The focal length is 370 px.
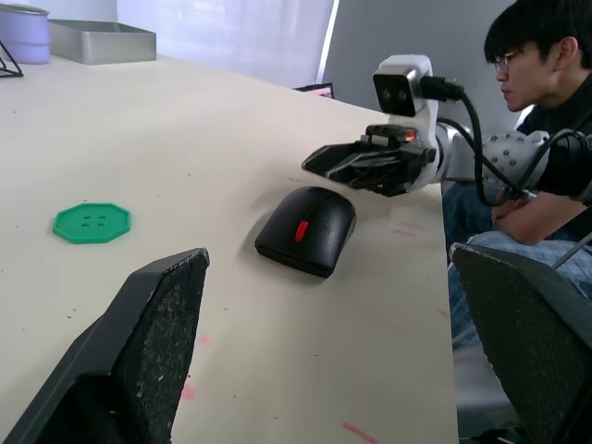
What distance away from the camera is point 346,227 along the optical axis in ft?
0.89

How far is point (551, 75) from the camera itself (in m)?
0.78

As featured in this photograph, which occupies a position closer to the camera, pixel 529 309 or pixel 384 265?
pixel 529 309

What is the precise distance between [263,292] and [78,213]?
0.474 ft

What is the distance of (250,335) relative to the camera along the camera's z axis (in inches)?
7.53

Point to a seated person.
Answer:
(541, 121)

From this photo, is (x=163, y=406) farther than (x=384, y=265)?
No

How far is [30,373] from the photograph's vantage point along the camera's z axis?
15.0 centimetres

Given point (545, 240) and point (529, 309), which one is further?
point (545, 240)

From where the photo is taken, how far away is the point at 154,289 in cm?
6.9

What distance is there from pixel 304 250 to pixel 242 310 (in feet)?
0.19

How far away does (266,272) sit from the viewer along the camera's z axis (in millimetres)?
241

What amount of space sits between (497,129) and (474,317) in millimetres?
338

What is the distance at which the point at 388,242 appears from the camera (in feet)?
1.00

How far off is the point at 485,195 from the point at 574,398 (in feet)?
1.09

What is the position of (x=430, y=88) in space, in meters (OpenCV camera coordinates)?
(0.106, -0.111, 0.290)

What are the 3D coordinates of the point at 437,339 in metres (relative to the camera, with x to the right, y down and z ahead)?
(0.084, 0.068, 0.217)

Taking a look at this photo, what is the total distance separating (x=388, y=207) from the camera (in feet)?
1.20
